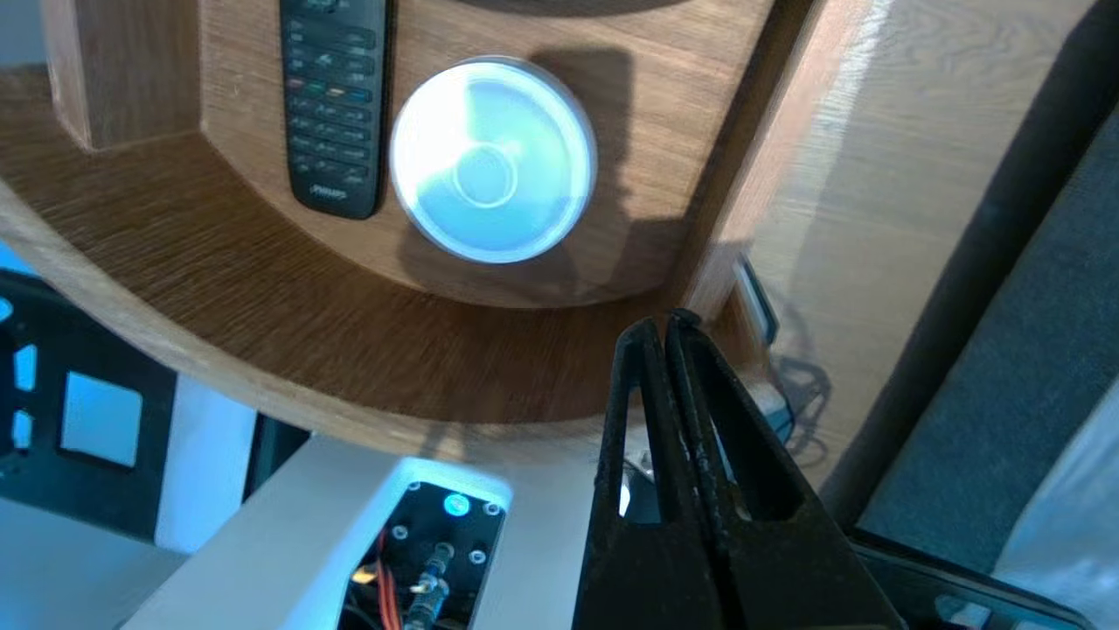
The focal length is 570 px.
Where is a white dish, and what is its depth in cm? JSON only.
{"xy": [495, 161], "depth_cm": 22.2}
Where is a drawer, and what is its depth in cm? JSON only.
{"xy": [262, 351], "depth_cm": 23.4}
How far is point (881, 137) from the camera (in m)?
0.628
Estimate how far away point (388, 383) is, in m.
0.243
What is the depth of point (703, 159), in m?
0.266
